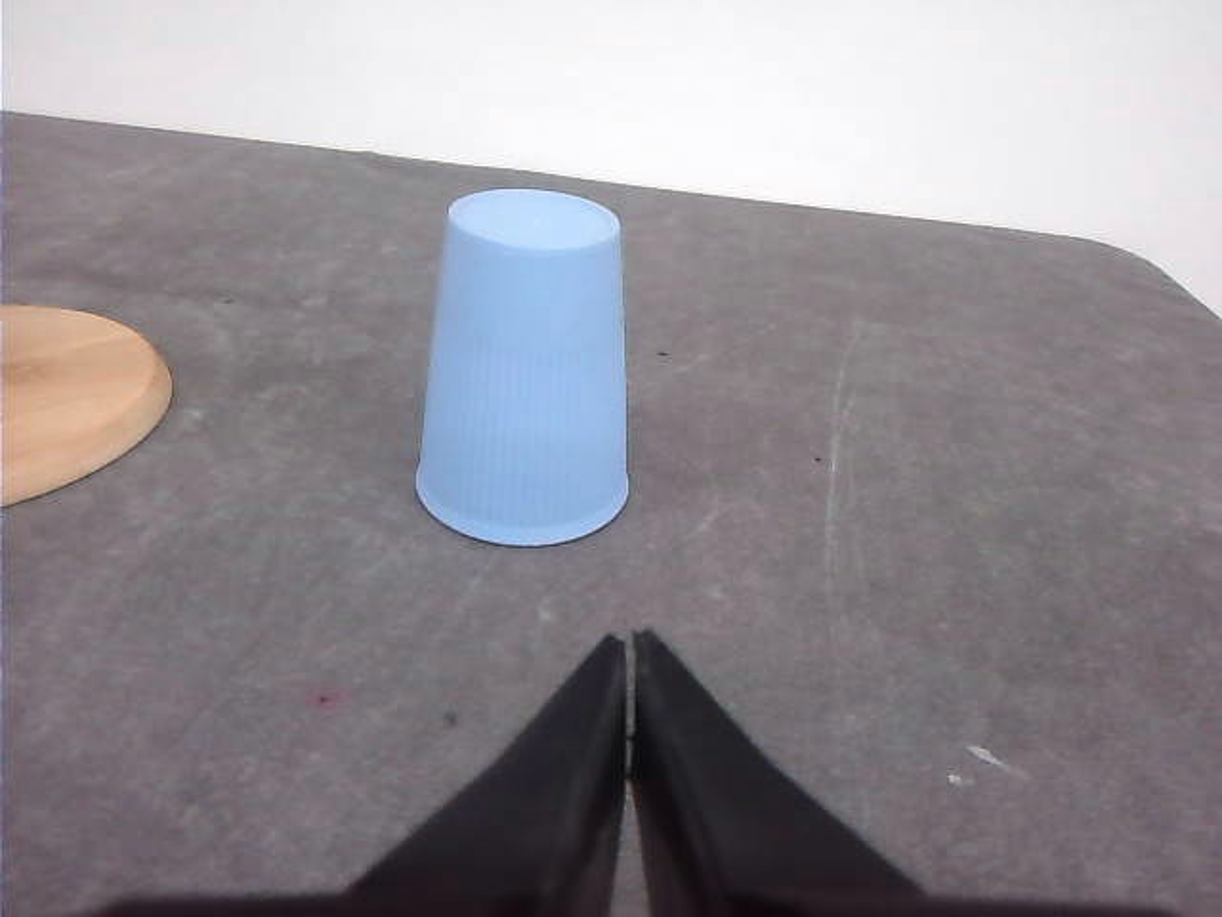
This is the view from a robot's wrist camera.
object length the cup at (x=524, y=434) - 0.125 metres
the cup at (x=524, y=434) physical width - 0.067 metres
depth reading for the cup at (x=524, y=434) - 0.293 metres
